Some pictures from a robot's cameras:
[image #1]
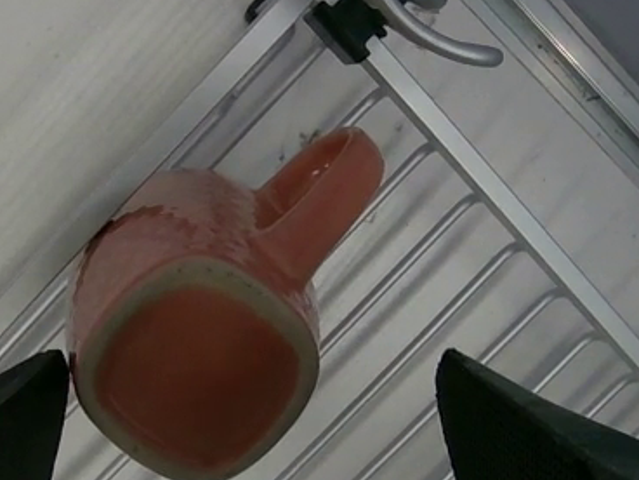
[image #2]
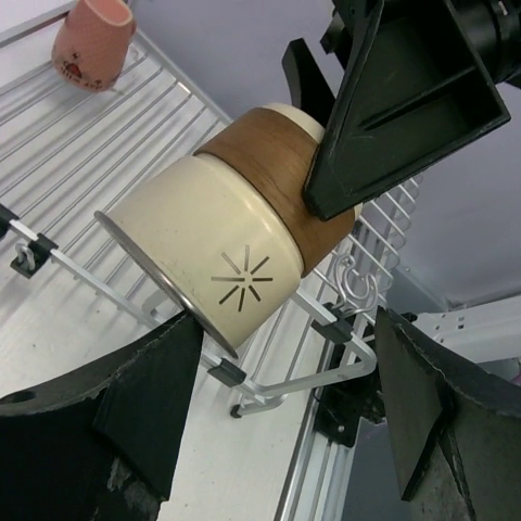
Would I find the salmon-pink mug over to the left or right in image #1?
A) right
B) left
B) left
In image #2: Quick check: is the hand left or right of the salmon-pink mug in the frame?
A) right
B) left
A) right
